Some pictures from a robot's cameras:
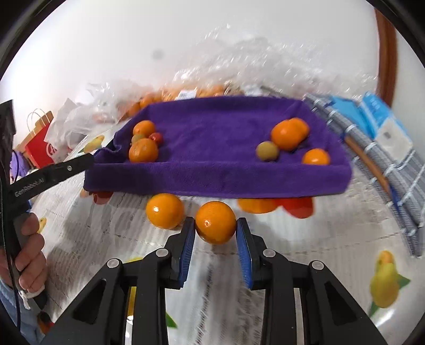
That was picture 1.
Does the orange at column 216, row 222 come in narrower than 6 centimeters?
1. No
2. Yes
2
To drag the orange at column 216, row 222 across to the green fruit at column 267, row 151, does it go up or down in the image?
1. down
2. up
2
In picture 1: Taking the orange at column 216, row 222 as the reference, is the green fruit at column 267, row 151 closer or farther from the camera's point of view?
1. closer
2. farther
2
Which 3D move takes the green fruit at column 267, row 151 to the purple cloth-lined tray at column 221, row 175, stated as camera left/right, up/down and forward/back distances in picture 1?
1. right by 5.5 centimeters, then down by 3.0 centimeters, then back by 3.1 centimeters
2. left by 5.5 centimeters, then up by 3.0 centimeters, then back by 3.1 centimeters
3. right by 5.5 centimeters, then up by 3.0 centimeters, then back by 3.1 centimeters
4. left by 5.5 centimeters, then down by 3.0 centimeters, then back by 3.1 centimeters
4
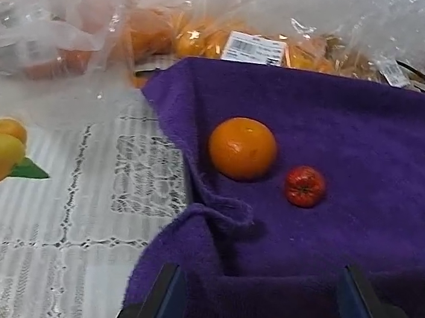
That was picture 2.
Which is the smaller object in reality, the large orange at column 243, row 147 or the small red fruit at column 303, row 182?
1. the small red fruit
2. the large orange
1
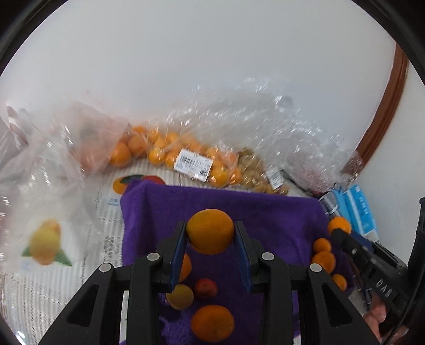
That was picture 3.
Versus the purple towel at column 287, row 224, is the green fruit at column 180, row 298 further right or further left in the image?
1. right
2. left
2
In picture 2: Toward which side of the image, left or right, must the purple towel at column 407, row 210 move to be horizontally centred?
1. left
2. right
1
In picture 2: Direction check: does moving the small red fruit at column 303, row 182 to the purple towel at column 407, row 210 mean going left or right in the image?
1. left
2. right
2
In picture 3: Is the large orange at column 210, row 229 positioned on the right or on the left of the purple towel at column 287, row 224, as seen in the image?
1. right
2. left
2
